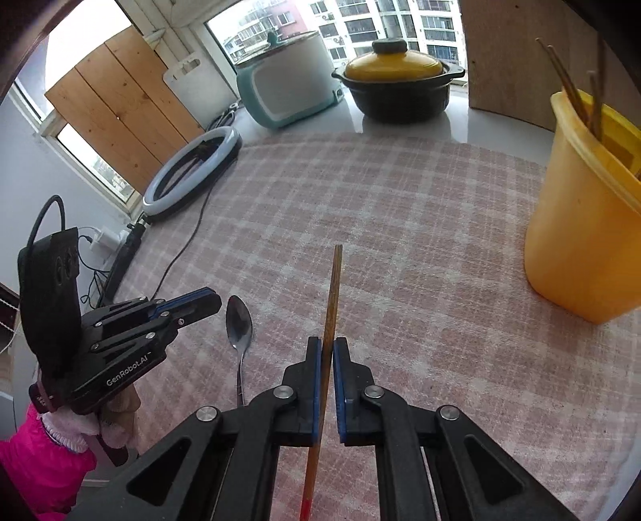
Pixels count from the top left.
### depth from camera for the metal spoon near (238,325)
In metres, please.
0.223

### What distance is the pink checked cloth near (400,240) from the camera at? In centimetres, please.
21.2

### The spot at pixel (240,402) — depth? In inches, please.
7.6

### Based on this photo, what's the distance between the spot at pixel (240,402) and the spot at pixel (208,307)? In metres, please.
0.091

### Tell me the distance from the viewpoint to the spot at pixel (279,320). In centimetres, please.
21.7

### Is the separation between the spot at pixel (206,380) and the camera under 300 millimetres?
Yes.

